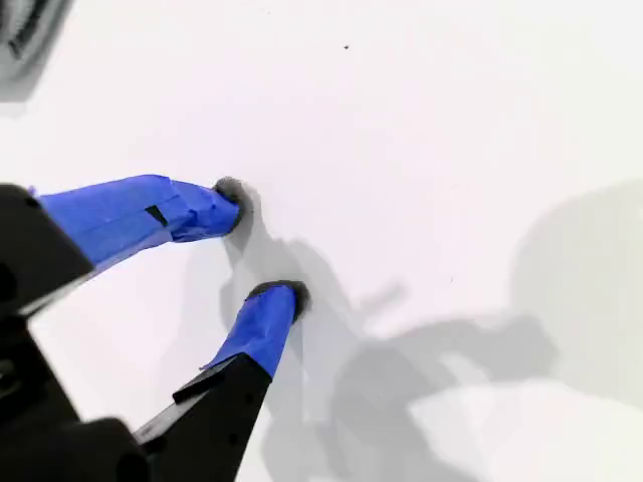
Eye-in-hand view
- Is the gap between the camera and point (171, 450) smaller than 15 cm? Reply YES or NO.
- YES
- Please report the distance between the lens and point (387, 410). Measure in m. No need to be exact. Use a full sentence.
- From where the picture was taken, point (387, 410) is about 0.15 m away.
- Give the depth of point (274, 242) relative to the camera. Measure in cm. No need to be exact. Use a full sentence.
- Point (274, 242) is at a depth of 15 cm.
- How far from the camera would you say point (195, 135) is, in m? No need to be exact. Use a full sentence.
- Looking through the camera, point (195, 135) is about 0.16 m away.
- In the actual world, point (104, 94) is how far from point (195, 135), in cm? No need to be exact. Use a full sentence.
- A string stretched from point (104, 94) to point (195, 135) would measure 5 cm.
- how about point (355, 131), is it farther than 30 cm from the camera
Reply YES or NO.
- NO
